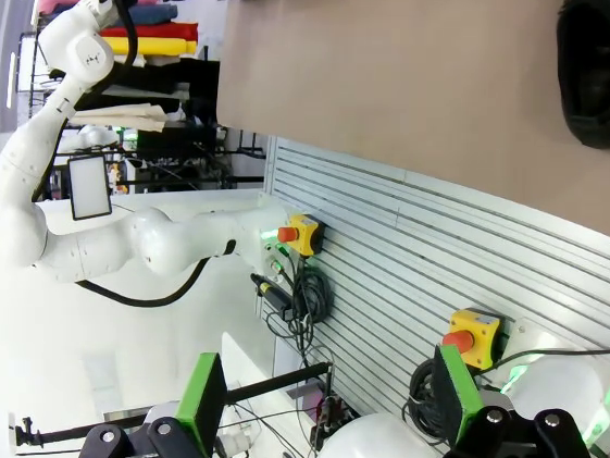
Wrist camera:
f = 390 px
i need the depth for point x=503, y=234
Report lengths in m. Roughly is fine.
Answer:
0.56 meters
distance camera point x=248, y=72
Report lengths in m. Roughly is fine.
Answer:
0.91 meters
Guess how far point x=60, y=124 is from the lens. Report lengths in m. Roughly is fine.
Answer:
0.70 meters
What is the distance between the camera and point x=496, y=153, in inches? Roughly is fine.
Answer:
17 inches
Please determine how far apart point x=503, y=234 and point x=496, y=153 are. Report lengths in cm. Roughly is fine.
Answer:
18 centimeters
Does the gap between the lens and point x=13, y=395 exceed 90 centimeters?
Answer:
yes
